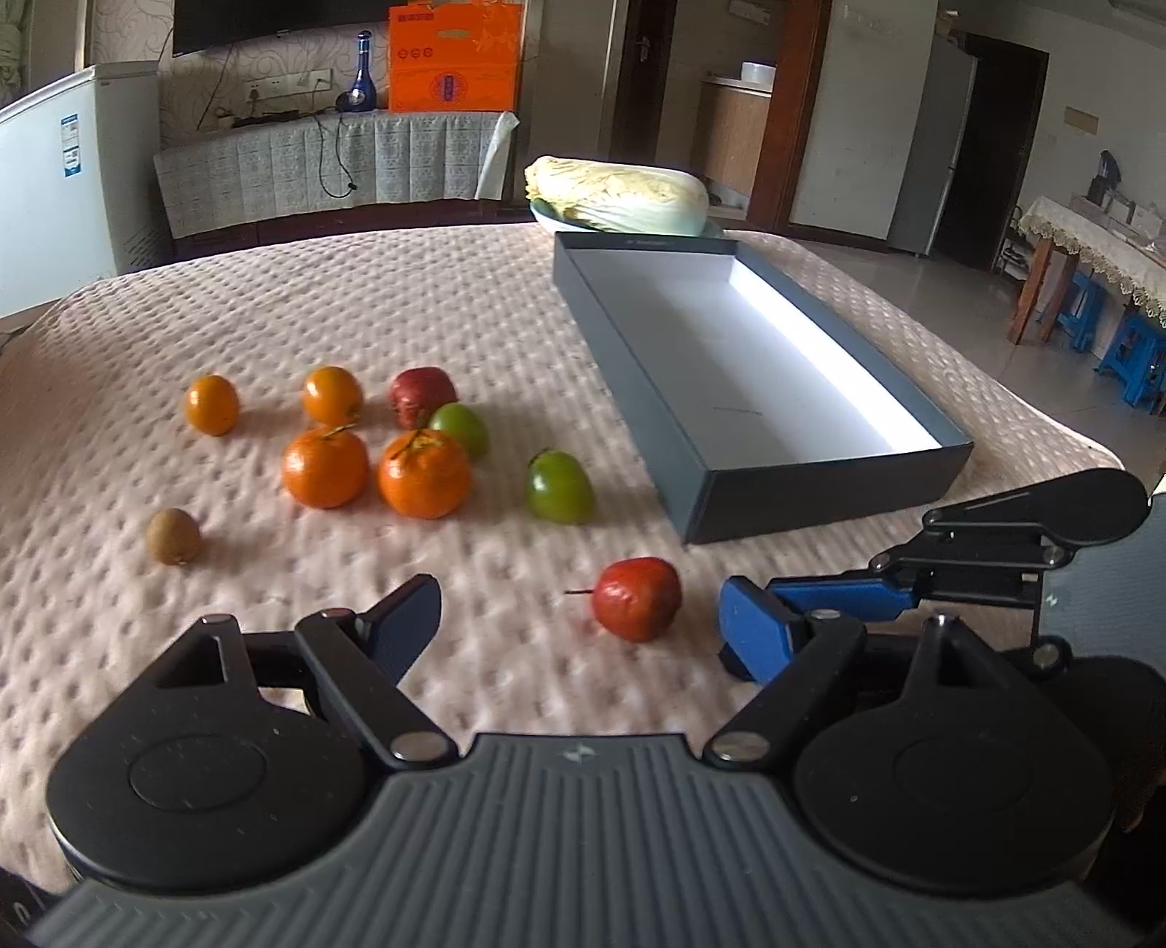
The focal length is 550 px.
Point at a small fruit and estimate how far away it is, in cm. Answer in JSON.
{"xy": [212, 399], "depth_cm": 23.9}
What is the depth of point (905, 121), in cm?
223.0
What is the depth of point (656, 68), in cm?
286.3
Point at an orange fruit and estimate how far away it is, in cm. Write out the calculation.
Position in the image: (423, 475)
Endpoints: (377, 474), (471, 474)
Size in the image = 471 − 377 = 94 px
Actual size ≈ 3.9 cm
Depth = focal length × actual size / size in the image = 550 × 3.9 / 94 = 22.8 cm
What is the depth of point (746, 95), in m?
2.631
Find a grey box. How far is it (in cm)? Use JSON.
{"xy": [767, 419], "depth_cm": 30.7}
